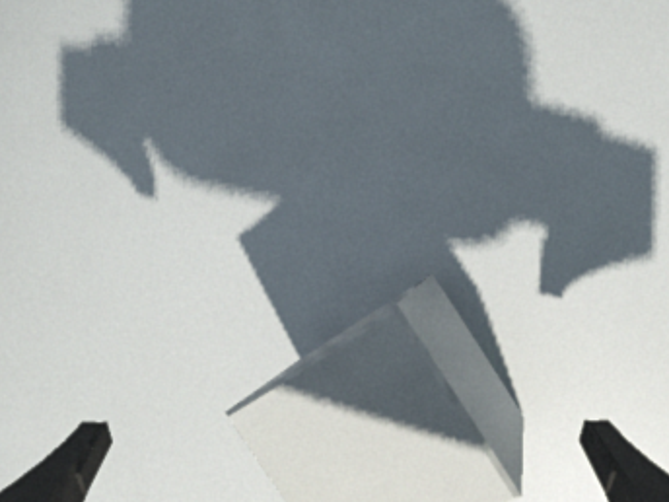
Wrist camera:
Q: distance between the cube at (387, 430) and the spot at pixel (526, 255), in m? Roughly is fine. 0.07 m.
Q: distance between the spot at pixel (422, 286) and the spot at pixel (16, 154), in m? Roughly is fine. 0.17 m.
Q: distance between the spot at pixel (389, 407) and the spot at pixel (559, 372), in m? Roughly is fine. 0.06 m.
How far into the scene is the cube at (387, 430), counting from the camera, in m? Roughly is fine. 0.12 m.
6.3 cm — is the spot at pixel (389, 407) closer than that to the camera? No.
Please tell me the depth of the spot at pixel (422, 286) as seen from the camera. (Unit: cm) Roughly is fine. 14 cm.
